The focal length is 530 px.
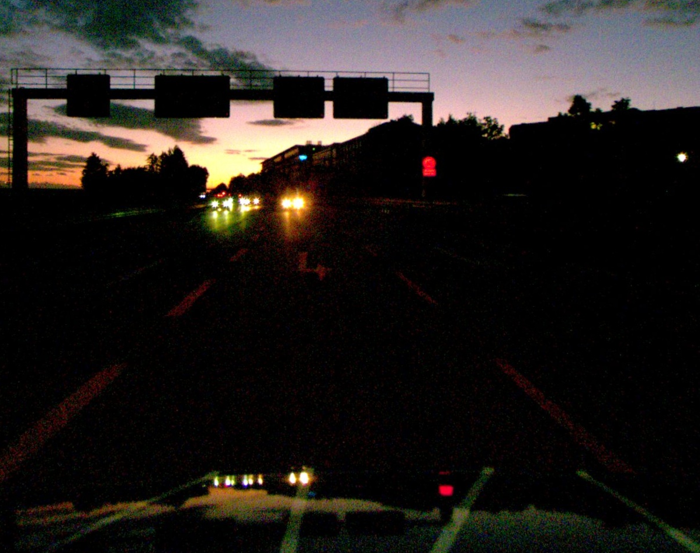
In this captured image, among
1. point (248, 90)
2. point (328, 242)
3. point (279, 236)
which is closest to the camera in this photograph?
point (328, 242)

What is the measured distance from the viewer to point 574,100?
201 ft

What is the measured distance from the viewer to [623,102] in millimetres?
46149

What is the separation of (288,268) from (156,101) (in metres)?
19.2

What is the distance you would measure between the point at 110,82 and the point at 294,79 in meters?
9.90

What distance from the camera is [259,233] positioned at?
2300cm

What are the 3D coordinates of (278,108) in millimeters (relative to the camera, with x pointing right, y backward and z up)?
(-3840, -27572, 8953)

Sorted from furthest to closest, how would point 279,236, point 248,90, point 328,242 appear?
point 248,90 > point 279,236 > point 328,242

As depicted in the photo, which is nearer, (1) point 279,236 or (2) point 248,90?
(1) point 279,236

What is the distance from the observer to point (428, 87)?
88.4 ft

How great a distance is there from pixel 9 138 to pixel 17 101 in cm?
192

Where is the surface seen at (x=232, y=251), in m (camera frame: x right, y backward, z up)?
(-3.64, -16.26, 0.75)

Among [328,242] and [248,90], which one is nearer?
[328,242]

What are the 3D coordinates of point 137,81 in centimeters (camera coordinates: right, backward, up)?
(-1100, -2570, 995)

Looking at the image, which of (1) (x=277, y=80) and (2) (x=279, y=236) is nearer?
(2) (x=279, y=236)

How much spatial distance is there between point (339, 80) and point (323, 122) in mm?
2398

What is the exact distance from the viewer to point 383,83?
28.1m

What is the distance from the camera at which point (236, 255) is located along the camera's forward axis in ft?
49.3

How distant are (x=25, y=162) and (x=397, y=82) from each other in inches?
780

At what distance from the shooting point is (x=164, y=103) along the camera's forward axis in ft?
88.2

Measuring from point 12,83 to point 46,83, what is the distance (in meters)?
1.73

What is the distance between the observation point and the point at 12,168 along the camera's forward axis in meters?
25.4

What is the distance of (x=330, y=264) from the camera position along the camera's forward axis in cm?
1263
